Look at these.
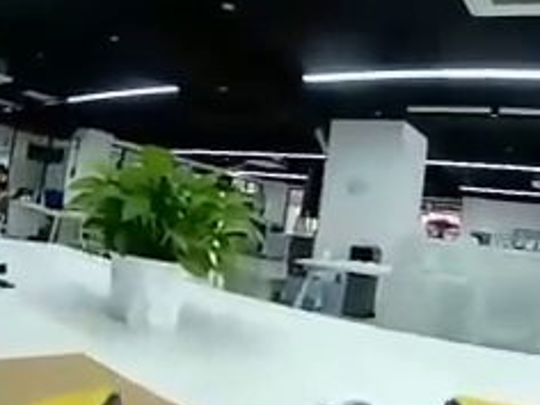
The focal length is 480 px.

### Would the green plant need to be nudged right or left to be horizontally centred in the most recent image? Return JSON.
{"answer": "right"}

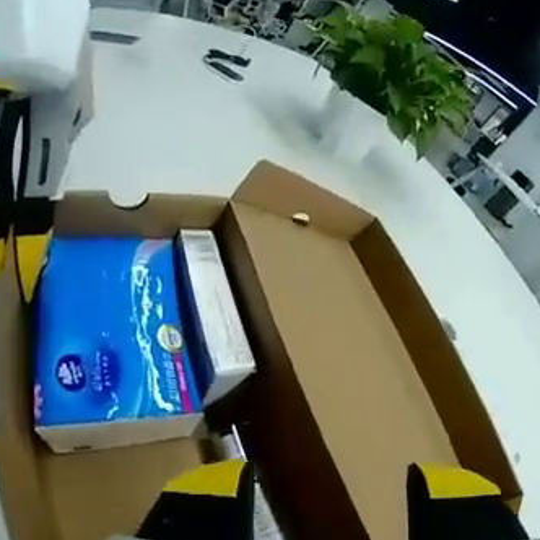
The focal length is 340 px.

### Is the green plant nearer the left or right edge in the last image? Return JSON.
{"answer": "right"}

